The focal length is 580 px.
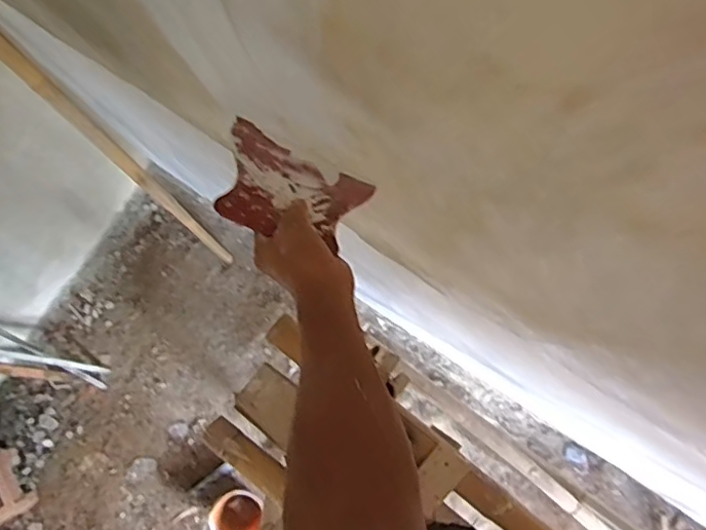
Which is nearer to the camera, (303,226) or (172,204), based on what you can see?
(303,226)

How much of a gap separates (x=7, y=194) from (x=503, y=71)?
222.7 cm

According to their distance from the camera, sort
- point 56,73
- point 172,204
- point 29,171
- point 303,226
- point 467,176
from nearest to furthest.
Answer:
point 303,226 < point 467,176 < point 56,73 < point 29,171 < point 172,204

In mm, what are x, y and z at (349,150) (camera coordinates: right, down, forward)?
(-5, -154, 784)

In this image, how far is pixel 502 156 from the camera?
1.742 feet

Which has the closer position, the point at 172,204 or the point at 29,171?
the point at 29,171

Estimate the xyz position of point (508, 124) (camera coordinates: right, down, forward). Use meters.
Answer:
(0.125, -0.113, 0.469)

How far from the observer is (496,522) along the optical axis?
1192 mm

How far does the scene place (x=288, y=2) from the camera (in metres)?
0.51

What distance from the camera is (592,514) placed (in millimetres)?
1950

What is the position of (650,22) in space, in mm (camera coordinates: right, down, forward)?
(146, -119, 286)

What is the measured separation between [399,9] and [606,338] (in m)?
0.63

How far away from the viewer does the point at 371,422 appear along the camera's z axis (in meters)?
0.42

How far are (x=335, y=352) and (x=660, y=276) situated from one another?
333mm

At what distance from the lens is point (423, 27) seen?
0.42 m

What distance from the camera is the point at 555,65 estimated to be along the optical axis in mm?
362

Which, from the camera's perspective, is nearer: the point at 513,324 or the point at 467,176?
the point at 467,176

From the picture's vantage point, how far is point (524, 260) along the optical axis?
30.11 inches

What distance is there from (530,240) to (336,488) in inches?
16.47

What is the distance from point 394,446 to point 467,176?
320 mm

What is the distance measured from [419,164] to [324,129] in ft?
0.54

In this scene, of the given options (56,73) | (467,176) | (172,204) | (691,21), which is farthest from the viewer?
(172,204)

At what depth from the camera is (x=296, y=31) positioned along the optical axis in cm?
55.7
